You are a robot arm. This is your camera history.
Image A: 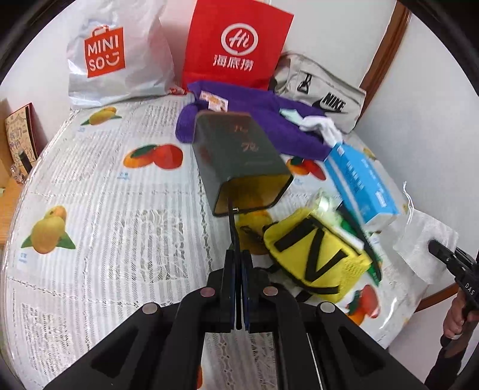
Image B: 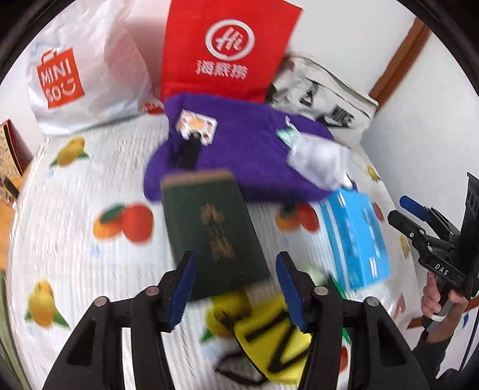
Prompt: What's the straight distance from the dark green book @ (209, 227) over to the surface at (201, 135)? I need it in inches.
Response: About 7.5 inches.

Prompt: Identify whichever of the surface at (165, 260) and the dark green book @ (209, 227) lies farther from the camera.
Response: The surface at (165, 260).

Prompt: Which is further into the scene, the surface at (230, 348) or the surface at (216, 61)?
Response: The surface at (216, 61).

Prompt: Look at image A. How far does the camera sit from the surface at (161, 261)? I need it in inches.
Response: About 6.1 inches.

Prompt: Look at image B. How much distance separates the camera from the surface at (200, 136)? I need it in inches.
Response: About 11.1 inches.

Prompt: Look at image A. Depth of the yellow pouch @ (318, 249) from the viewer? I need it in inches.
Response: About 6.3 inches.

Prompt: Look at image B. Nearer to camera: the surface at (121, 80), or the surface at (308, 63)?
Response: The surface at (121, 80).

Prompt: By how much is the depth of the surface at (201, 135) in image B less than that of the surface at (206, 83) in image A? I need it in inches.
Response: 2.4 inches.

